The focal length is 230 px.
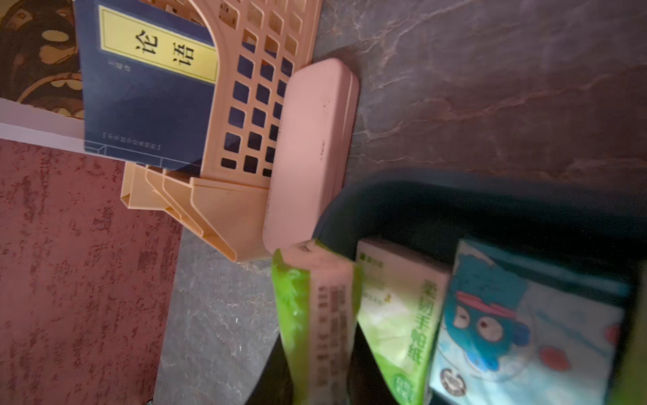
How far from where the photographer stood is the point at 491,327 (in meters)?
0.096

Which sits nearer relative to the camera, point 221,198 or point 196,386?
point 221,198

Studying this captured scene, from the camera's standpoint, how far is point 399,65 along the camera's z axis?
6.91 inches

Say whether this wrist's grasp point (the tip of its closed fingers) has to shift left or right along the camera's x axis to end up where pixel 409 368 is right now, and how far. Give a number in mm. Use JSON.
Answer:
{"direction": "right", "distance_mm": 46}

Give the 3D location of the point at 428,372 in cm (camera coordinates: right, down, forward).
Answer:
(5.5, 8.1, 11.3)

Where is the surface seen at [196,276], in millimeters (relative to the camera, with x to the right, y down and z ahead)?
(-204, 121, 378)

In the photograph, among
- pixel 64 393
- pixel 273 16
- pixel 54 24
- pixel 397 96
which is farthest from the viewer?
pixel 64 393

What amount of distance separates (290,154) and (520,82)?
0.523 feet

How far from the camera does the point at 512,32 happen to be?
13.1cm

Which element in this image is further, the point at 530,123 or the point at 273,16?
the point at 273,16

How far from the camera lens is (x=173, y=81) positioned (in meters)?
0.214

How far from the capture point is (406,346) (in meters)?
0.119

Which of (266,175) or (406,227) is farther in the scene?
(266,175)

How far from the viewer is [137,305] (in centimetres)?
46.3

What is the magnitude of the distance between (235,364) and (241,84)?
0.963 feet

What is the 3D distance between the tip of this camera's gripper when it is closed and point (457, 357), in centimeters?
6.5

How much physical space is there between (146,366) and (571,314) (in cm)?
69.0

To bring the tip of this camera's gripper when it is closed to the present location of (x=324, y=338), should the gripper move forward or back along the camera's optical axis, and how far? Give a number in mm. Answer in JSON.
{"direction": "back", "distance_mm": 30}

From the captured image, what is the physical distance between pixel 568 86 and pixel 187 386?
0.524 metres

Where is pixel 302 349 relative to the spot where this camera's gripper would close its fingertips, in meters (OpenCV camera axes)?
(-0.006, -0.010, -0.030)

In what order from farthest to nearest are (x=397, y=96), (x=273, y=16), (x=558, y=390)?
1. (x=273, y=16)
2. (x=397, y=96)
3. (x=558, y=390)

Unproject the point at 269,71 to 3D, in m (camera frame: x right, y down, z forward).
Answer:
(-0.046, -0.111, 0.212)

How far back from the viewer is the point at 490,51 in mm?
136

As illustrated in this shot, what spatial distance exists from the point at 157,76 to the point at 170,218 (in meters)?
0.353

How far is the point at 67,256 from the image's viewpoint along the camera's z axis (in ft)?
1.243

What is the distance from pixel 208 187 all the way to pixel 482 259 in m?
0.185

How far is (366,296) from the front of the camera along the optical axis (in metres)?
0.137
